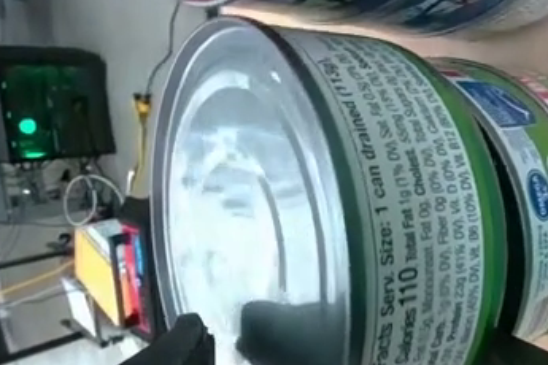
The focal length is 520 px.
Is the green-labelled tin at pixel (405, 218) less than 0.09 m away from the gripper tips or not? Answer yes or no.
Yes.

